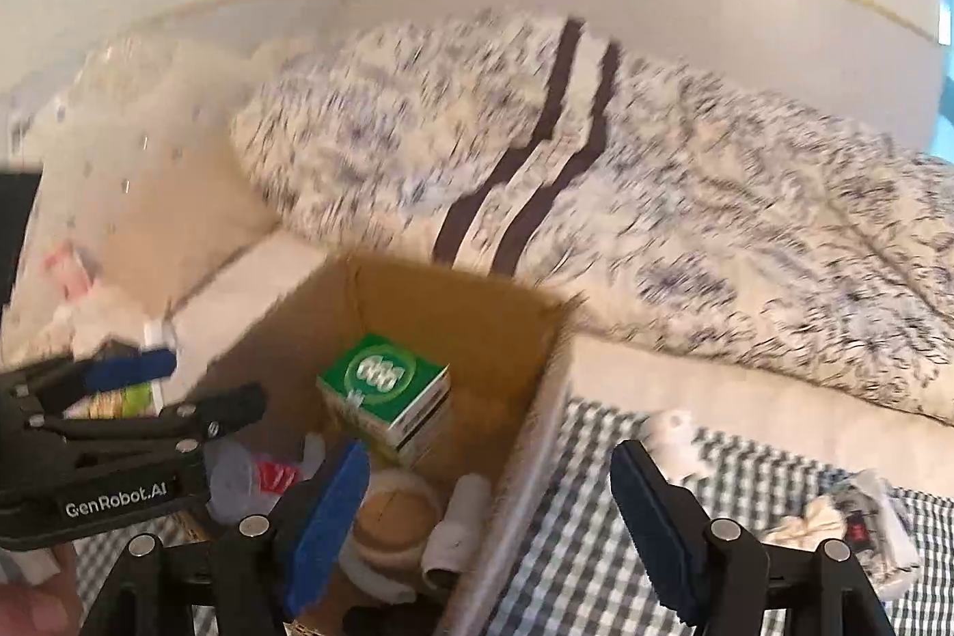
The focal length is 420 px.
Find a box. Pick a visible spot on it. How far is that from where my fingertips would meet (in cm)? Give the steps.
Where the fingertips would meet: pixel (494, 448), depth ~ 12.9 cm
Box: pixel (383, 393), depth ~ 33.0 cm
Ahead = object depth - fingertip depth = 33.0 - 12.9 = 20.1 cm
Right of the fingertips ~ -8.8 cm
Down from the fingertips ~ 1.2 cm
Total distance = sqrt(ahead**2 + right**2 + down**2) = sqrt(20.1**2 + (-8.8)**2 + 1.2**2) = 22.0 cm
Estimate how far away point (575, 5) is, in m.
0.87
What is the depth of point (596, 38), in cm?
68.8
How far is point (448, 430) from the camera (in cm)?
39.2
